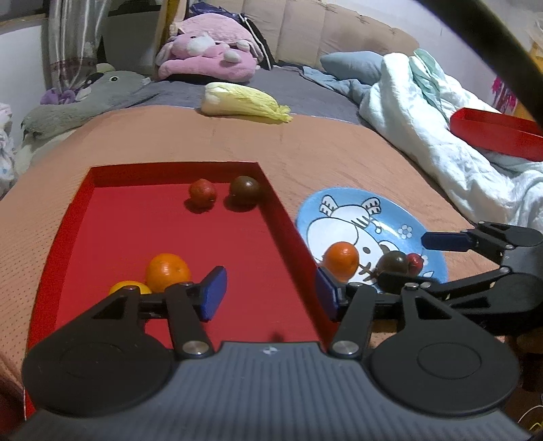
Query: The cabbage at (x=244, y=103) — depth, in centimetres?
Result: 53.6 centimetres.
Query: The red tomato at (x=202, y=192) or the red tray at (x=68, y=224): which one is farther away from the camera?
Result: The red tomato.
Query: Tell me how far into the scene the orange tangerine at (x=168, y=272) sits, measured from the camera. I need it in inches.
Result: 7.1 inches.
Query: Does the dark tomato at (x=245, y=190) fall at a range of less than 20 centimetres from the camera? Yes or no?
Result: No.
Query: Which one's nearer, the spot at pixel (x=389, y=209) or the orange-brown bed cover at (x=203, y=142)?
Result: The spot at pixel (x=389, y=209).
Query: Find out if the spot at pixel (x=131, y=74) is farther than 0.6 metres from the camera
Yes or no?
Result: Yes.
